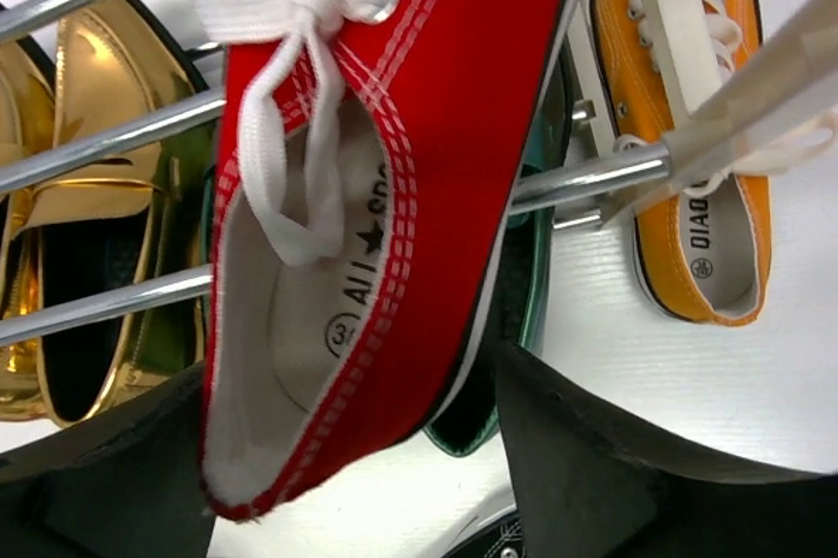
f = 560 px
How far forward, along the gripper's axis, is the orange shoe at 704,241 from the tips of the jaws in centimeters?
13.3

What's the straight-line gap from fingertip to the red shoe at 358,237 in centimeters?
4.6

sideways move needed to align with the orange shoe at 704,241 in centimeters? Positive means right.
18.0

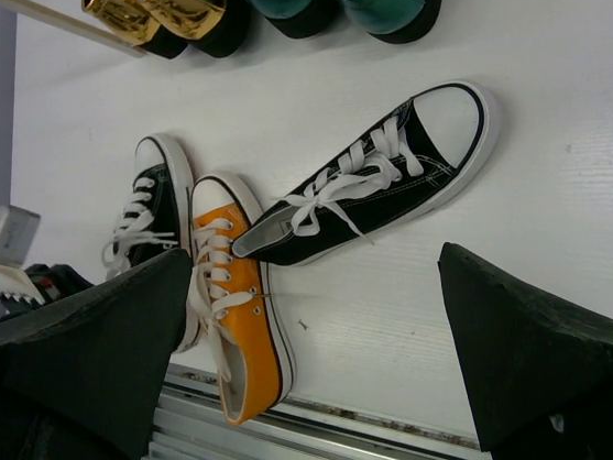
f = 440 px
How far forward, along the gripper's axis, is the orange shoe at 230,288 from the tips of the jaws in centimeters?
12.0

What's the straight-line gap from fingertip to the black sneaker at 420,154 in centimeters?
22.1

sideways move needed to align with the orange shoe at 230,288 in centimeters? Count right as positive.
-8.8

